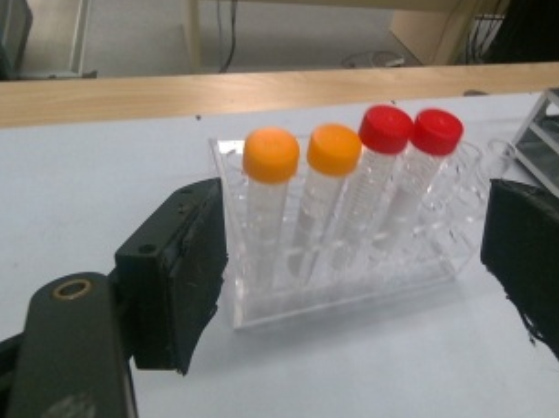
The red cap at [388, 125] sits 16cm from the camera.
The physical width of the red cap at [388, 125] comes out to 2cm.
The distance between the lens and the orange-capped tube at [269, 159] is 15cm.
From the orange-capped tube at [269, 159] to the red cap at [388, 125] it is 5cm.
